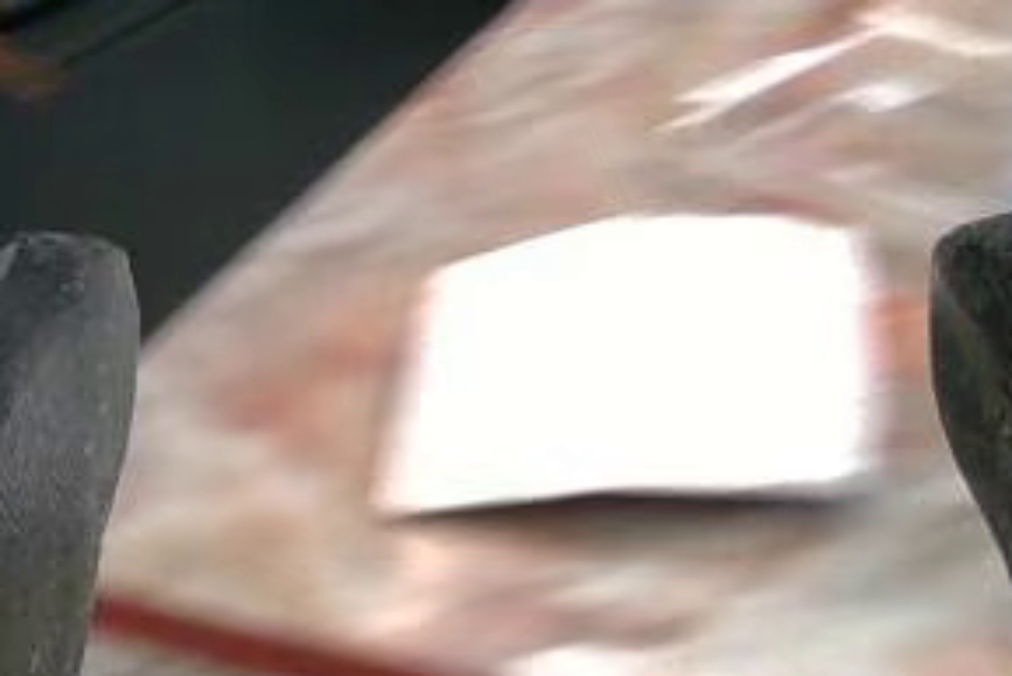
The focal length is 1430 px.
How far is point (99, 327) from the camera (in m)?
0.094
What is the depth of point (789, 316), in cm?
35.1
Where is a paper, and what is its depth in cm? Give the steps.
Location: (649, 352)
Endpoints: (402, 371), (877, 350)
Size in pixels = sqrt((877 - 402)**2 + (371 - 350)**2) = 475 px
Actual size ~ 12.1 cm
Depth = focal length * actual size / size in pixels = 1430 * 12.1 / 475 = 36.4 cm
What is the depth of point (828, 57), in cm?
50.8
